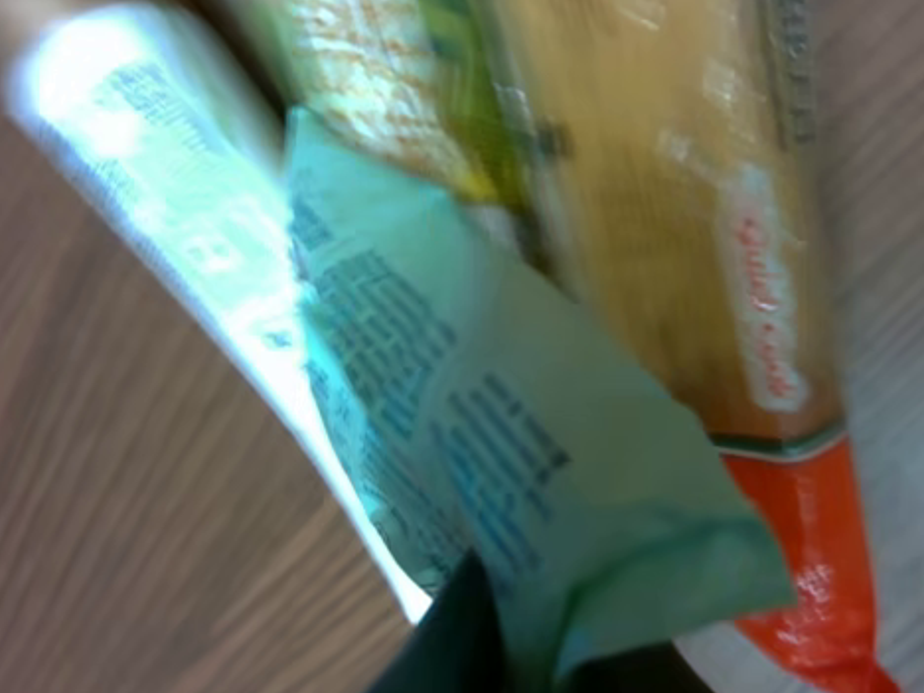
The range from the camera to the green packet at (526, 455) is 3.1 inches.
In the wrist camera frame, the gripper points at the green packet at (526, 455) by going up.
